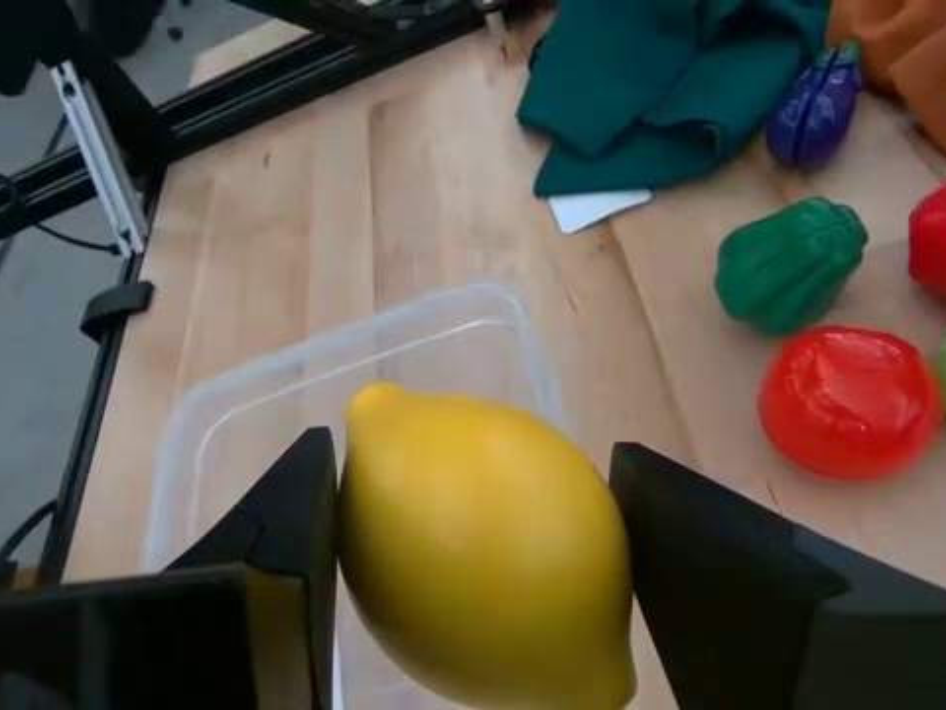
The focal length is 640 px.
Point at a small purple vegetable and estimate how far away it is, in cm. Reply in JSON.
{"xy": [814, 113], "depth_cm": 28.9}
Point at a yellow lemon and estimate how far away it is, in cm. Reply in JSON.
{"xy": [483, 549], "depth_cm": 8.2}
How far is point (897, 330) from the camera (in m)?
0.251
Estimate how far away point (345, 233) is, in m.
0.415
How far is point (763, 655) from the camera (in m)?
0.068
